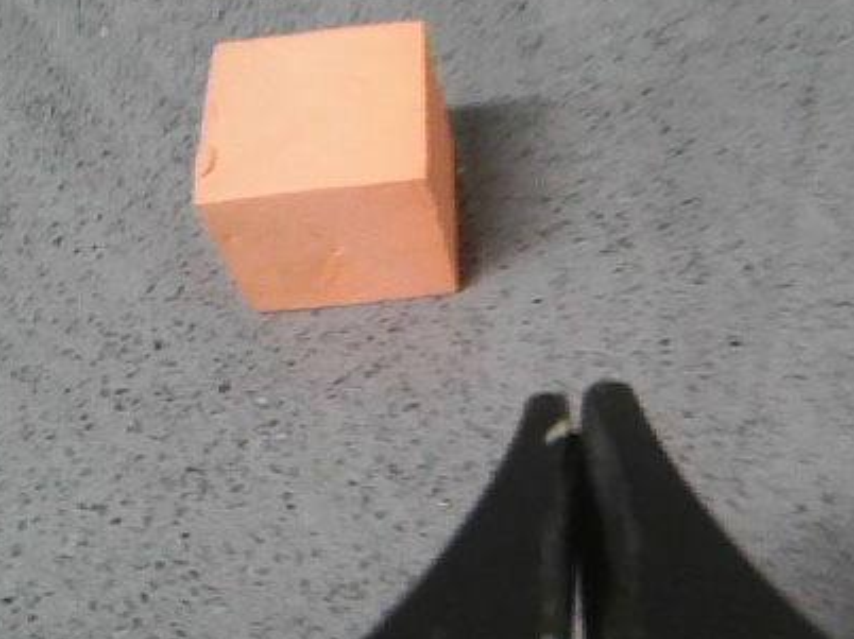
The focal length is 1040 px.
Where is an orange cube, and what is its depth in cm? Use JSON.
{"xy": [323, 164], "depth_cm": 27.9}
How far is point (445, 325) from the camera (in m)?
0.315
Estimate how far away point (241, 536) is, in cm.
27.9
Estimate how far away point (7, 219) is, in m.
0.347
